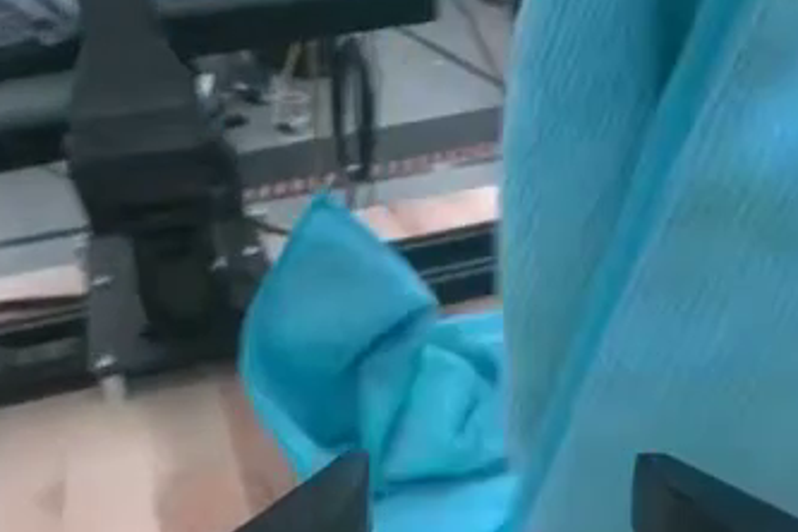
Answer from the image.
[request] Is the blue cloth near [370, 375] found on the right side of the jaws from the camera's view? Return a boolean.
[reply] False
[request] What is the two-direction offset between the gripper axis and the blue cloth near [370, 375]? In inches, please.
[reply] Left by 1.6 in; down by 3.8 in.
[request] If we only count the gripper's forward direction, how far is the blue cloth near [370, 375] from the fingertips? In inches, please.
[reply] 10.6 in.
